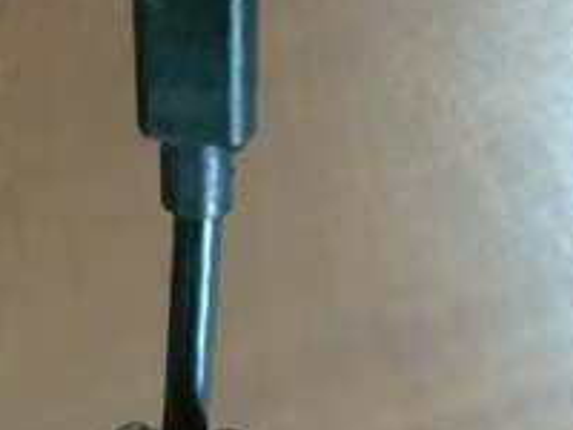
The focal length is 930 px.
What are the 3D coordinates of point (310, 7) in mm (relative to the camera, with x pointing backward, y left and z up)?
(-122, -3, 28)

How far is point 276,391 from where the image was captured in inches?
6.00

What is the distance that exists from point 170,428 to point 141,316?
0.051 m

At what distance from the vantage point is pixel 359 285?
144 mm

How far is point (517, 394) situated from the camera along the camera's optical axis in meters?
0.158

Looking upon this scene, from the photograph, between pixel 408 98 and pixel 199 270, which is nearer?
pixel 199 270

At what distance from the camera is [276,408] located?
15.4cm

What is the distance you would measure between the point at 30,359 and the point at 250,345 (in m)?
0.035

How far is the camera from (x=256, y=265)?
0.141 metres

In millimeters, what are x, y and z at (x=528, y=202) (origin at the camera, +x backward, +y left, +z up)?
(-140, -35, 2)

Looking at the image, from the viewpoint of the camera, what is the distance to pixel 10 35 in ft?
0.391

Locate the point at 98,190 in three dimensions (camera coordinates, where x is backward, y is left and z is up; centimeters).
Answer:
(-13.2, 2.7, 0.4)

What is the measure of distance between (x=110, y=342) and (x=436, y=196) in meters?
0.054

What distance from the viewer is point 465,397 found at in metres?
0.157

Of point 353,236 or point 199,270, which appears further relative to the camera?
point 353,236

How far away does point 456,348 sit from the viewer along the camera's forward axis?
5.99 inches

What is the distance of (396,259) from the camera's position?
5.62 inches

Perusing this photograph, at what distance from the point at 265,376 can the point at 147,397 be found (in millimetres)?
19

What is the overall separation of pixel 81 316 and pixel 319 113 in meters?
0.048
